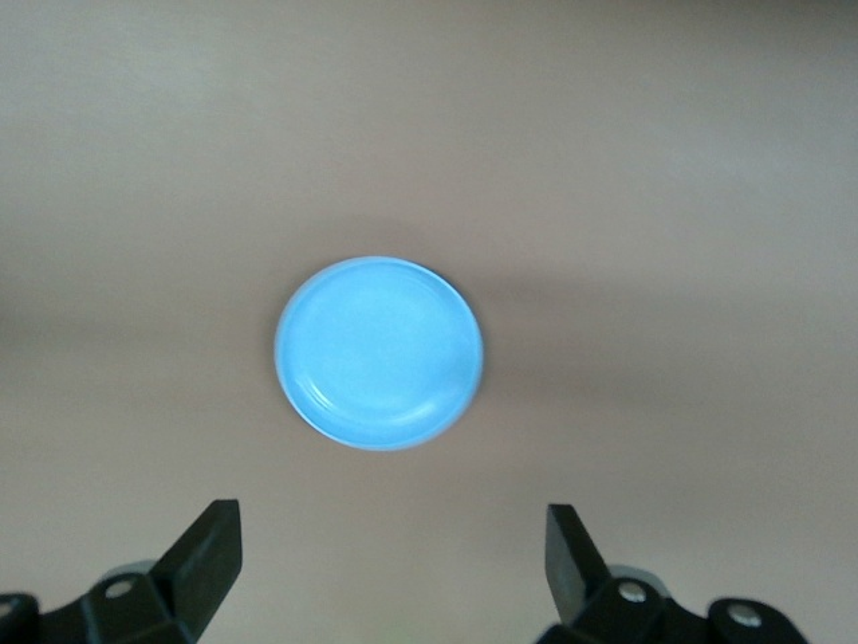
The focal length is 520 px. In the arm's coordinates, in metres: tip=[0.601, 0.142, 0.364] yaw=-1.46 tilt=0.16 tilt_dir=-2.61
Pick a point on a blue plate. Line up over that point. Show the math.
Blue plate: at (380, 342)
Spot straight below the gripper: (393, 291)
Offset right in the image: about -0.015 m
Offset up in the image: about -0.052 m
Image right, in the arm's axes = (cos(yaw), sin(yaw)) = (cos(-1.46), sin(-1.46)) = (0.111, -0.994)
Image up, in the arm's axes = (-sin(yaw), cos(yaw)) = (0.994, 0.111)
Move = offset right * image right + offset up * image up = -0.015 * (0.111, -0.994) + (-0.052) * (0.994, 0.111) = (-0.053, 0.009) m
Goal = tip + move = (0.601, 0.142) + (-0.053, 0.009) = (0.548, 0.151) m
Length of the move = sqrt((-0.053)^2 + 0.009^2) = 0.054 m
Lined up already (within 0.02 m)? 0.054 >= 0.02, so no
